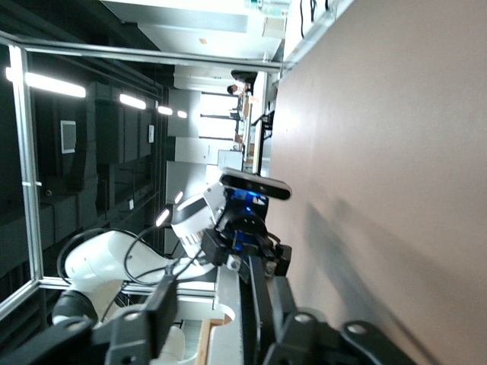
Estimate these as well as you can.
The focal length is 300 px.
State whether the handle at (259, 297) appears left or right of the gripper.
right
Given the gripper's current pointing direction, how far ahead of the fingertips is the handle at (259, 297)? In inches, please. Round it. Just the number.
1
